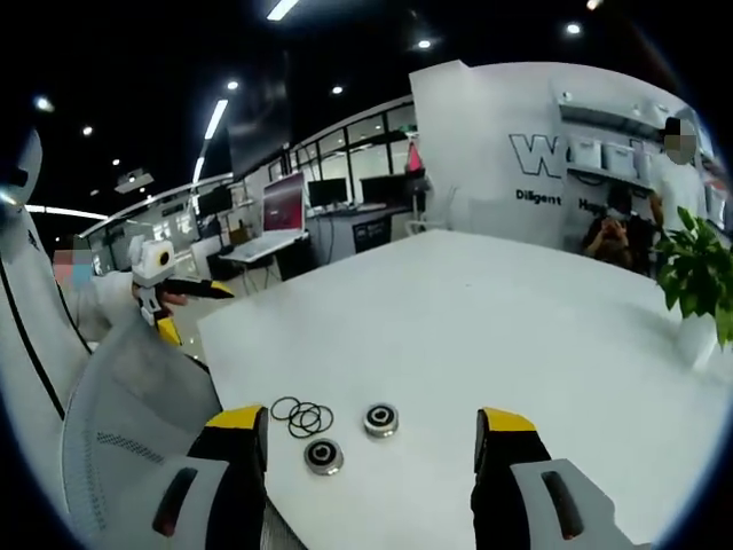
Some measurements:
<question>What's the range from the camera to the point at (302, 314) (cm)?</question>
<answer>It's 53.3 cm away.</answer>
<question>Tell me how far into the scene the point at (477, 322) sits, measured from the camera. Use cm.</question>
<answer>Looks like 43.2 cm.</answer>
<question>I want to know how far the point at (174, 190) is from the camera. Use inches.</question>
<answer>Estimated at 135.8 in.</answer>
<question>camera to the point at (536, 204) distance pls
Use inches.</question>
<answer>It's 74.1 in away.</answer>
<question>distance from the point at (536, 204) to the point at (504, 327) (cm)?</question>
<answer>I'd say 224.6 cm.</answer>
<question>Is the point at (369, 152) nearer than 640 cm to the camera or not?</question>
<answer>yep</answer>
